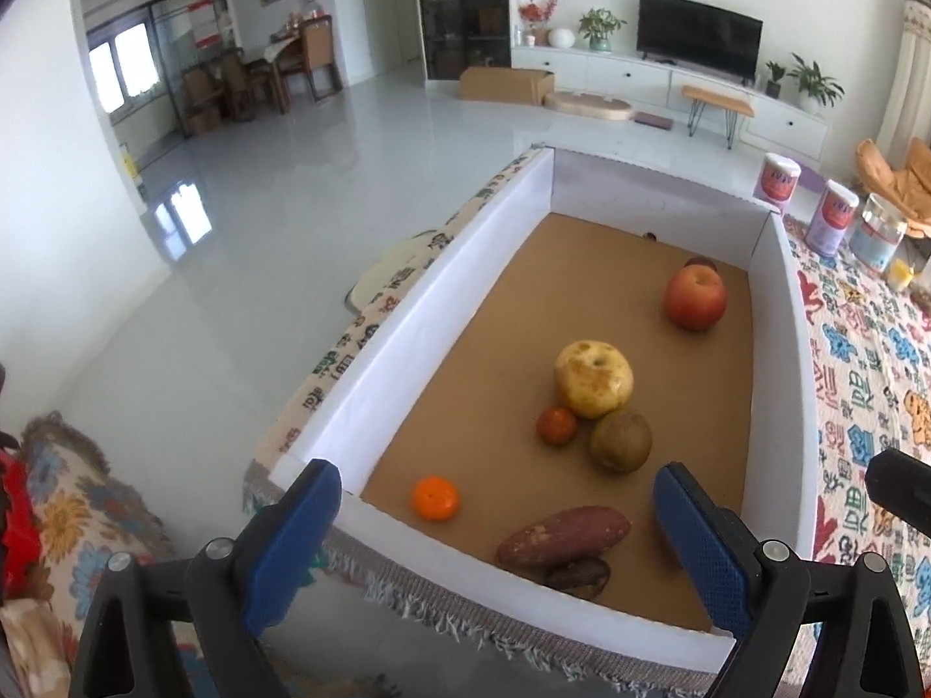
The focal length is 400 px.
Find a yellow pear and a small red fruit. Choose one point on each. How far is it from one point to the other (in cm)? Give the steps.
Yellow pear: pixel (592, 377), depth ≈ 28.8 cm
Small red fruit: pixel (556, 424), depth ≈ 30.1 cm
Offset across the image ≈ 4.4 cm
Depth offset = 30.1 - 28.8 = 1.3 cm
Distance = √(offset across the image² + depth offset²) = √(4.4² + 1.3²) = 4.6 cm
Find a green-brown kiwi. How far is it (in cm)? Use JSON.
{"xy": [620, 441], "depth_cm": 27.6}
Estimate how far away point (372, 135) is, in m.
2.243
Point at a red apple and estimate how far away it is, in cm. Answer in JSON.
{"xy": [695, 297], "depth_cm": 35.6}
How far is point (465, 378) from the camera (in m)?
0.358
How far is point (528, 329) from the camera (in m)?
0.393
